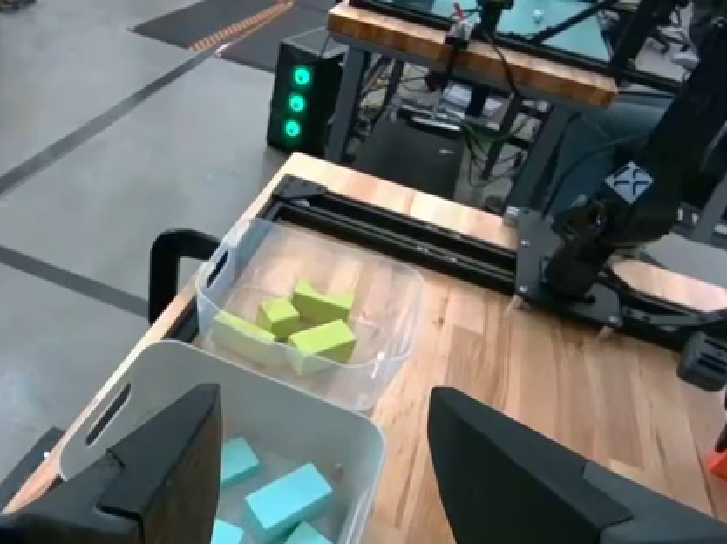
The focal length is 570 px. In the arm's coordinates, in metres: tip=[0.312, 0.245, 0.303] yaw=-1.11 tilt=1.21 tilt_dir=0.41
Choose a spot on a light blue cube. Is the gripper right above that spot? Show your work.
Light blue cube: at (237, 457)
Going straight down, the gripper lands: below the image
Error right in the image ≈ -0.015 m
Error up in the image ≈ 0.193 m
Image right, in the arm's axes = (cos(yaw), sin(yaw)) = (cos(-1.11), sin(-1.11)) = (0.445, -0.896)
Image up, in the arm's axes = (-sin(yaw), cos(yaw)) = (0.896, 0.445)
Move = error right × image right + error up × image up = -0.015 × (0.445, -0.896) + 0.193 × (0.896, 0.445) = (0.166, 0.099) m
Target = tip + move = (0.312, 0.245) + (0.166, 0.099) = (0.478, 0.344) m
Distance to move = √(0.166² + 0.099²) = 0.193 m
Lined up (within 0.02 m)? 0.193 ≥ 0.02, so no
